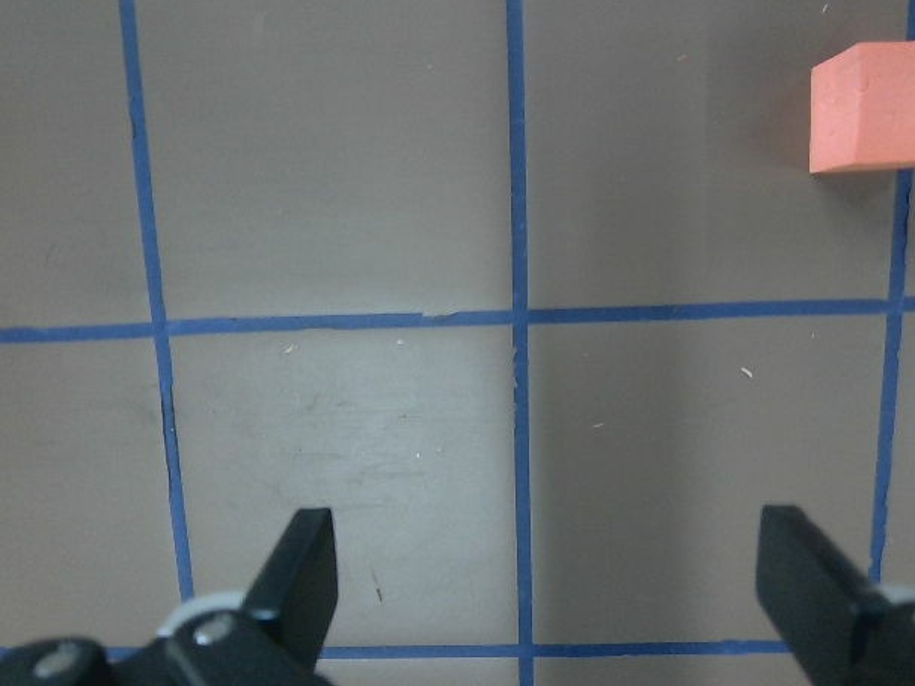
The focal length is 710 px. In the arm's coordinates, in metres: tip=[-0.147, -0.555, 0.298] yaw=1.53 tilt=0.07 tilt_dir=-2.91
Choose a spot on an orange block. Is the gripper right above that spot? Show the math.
Orange block: at (890, 97)
Going straight down, the gripper lands at: (531, 343)
Error right in the picture ≈ 0.190 m
Error up in the picture ≈ 0.137 m
Picture right, in the arm's axes = (cos(yaw), sin(yaw)) = (cos(1.53), sin(1.53)) = (0.041, 0.999)
Picture up, in the arm's axes = (-sin(yaw), cos(yaw)) = (-0.999, 0.041)
Move = error right × picture right + error up × picture up = 0.190 × (0.041, 0.999) + 0.137 × (-0.999, 0.041) = (-0.129, 0.195) m
Goal = tip + move = (-0.147, -0.555) + (-0.129, 0.195) = (-0.276, -0.360) m
Distance to move = √((-0.129)² + 0.195²) = 0.234 m
Lined up (within 0.02 m)? 0.234 ≥ 0.02, so no
